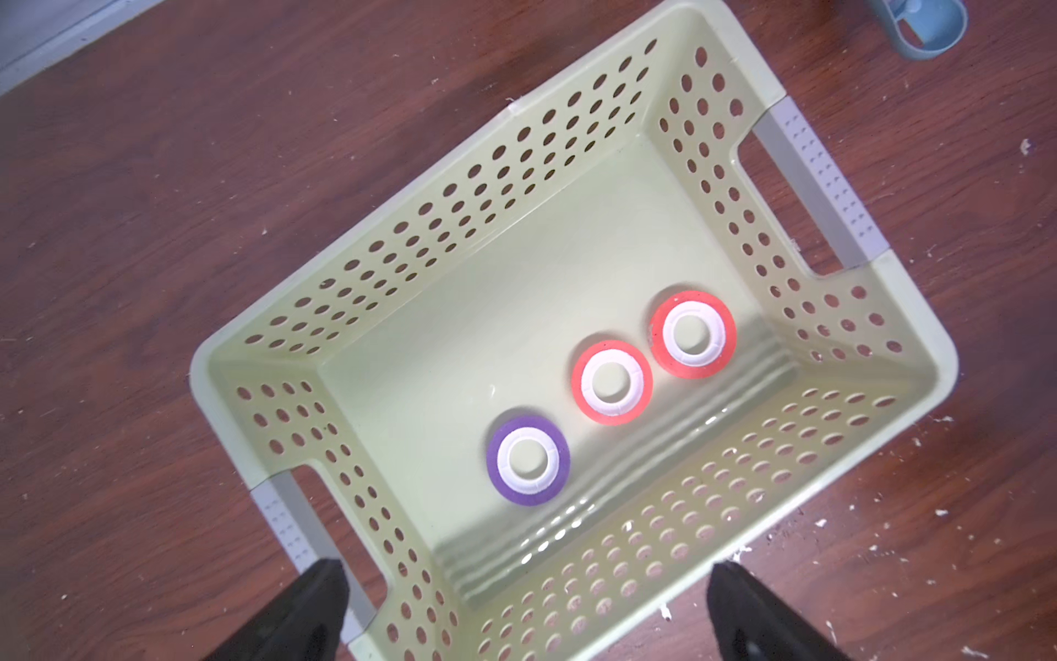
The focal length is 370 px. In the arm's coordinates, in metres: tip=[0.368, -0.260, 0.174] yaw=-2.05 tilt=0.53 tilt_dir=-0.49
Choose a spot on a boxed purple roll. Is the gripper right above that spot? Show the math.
Boxed purple roll: at (527, 460)
Spot straight below the gripper: (529, 454)
Gap right in the image ≈ -0.001 m
Gap up in the image ≈ -0.005 m
Image right, in the arm's axes = (cos(yaw), sin(yaw)) = (cos(-2.05), sin(-2.05)) = (-0.461, -0.887)
Image up, in the arm's axes = (-sin(yaw), cos(yaw)) = (0.887, -0.461)
Move = gap right × image right + gap up × image up = -0.001 × (-0.461, -0.887) + (-0.005) × (0.887, -0.461) = (-0.004, 0.003) m
New position = tip + move = (0.368, -0.260) + (-0.004, 0.003) = (0.364, -0.257) m
Length of the move = √((-0.004)² + 0.003²) = 0.005 m
Lined up (within 0.02 m)? 0.005 < 0.02, so yes
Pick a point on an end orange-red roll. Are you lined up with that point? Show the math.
End orange-red roll: at (692, 335)
Spot straight below the gripper: (529, 454)
Gap right in the image ≈ 0.111 m
Gap up in the image ≈ 0.073 m
Image right, in the arm's axes = (cos(yaw), sin(yaw)) = (cos(-2.05), sin(-2.05)) = (-0.461, -0.887)
Image up, in the arm's axes = (-sin(yaw), cos(yaw)) = (0.887, -0.461)
Move = gap right × image right + gap up × image up = 0.111 × (-0.461, -0.887) + 0.073 × (0.887, -0.461) = (0.014, -0.132) m
New position = tip + move = (0.368, -0.260) + (0.014, -0.132) = (0.382, -0.392) m
Length of the move = √(0.014² + (-0.132)²) = 0.133 m
Lined up (within 0.02 m)? 0.133 ≥ 0.02, so no
